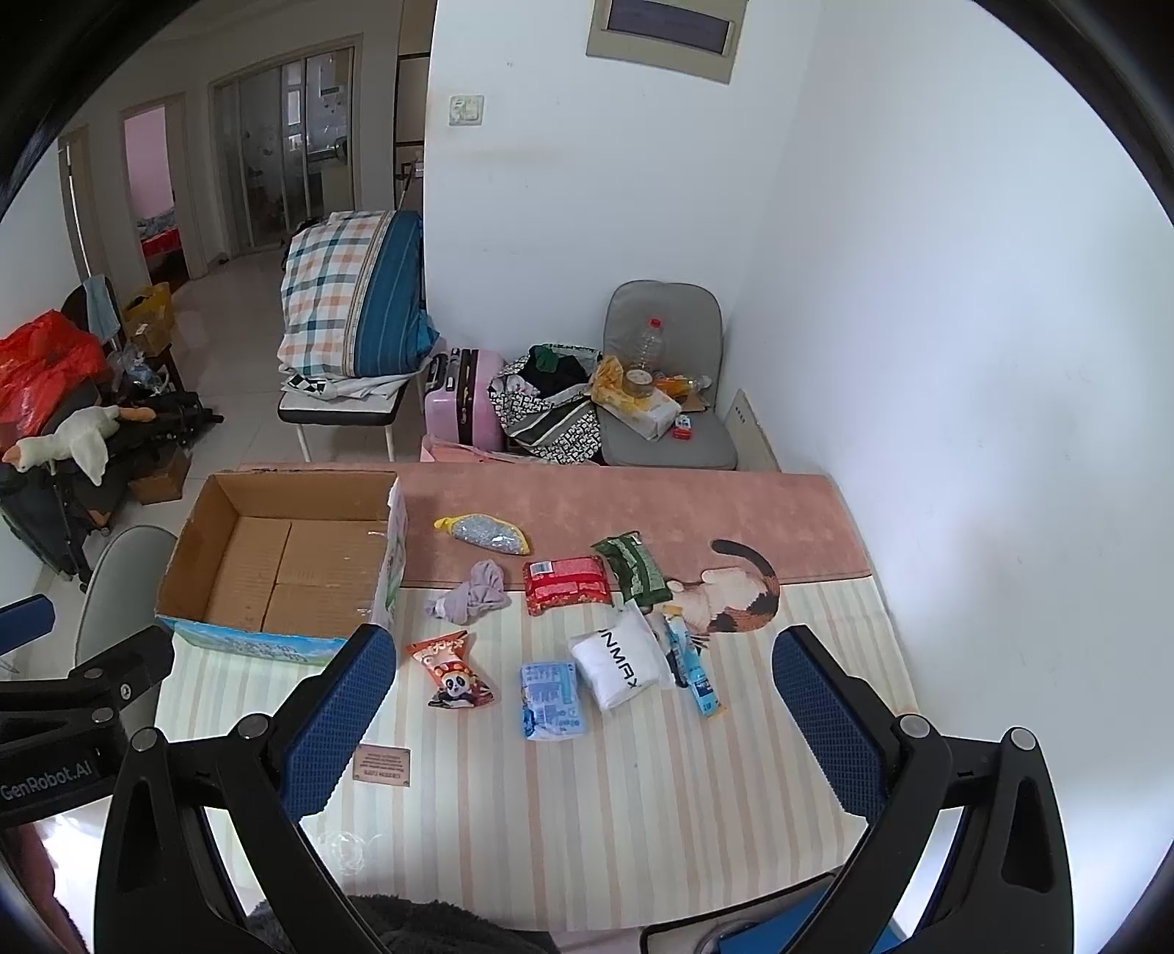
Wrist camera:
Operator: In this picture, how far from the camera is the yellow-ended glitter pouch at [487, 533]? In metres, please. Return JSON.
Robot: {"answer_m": 0.633}
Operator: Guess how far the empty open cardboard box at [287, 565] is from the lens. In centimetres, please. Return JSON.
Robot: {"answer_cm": 57.3}
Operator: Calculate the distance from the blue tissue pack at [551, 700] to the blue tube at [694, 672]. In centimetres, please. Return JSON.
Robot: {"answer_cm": 18.9}
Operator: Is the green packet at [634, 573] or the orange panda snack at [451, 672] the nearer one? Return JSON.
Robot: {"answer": "orange panda snack"}
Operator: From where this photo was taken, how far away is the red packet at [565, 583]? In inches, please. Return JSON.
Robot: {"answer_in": 23.9}
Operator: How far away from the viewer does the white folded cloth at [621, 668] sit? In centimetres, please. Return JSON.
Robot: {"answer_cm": 50.9}
